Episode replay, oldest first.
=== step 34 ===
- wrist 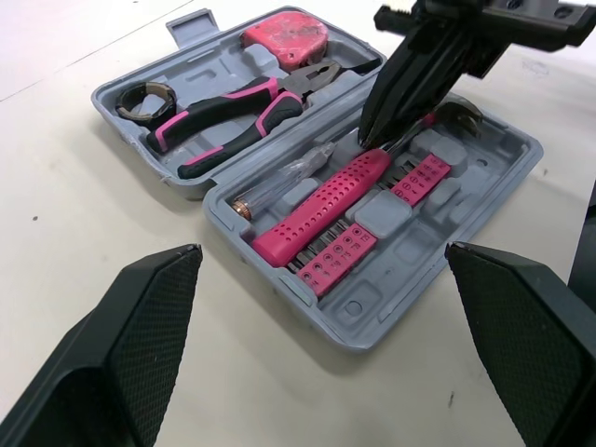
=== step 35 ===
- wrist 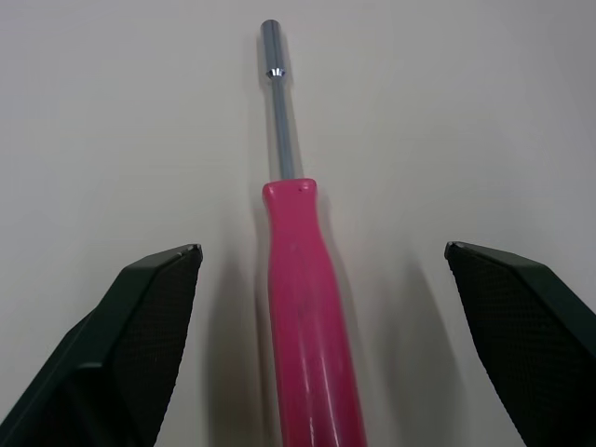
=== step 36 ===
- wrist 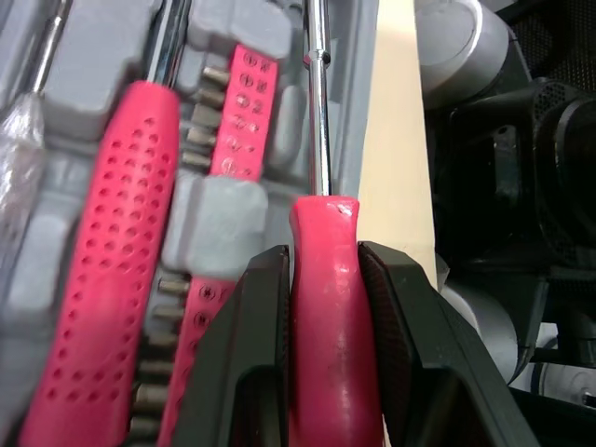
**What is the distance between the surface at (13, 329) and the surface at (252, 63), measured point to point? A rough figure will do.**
approx. 0.11 metres

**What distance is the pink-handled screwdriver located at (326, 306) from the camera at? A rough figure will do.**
approx. 0.08 metres

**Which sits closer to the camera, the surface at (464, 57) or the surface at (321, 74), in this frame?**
the surface at (321, 74)

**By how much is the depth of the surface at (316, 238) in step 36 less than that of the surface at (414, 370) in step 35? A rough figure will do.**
0.02 metres

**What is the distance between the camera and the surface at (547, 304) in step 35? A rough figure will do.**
approx. 0.06 metres

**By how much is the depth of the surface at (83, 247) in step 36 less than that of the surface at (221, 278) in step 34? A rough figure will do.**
0.10 metres

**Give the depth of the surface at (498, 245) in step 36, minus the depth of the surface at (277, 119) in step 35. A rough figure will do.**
0.11 metres

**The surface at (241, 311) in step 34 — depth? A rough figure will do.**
approx. 0.19 metres

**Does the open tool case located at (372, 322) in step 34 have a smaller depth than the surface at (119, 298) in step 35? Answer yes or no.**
no

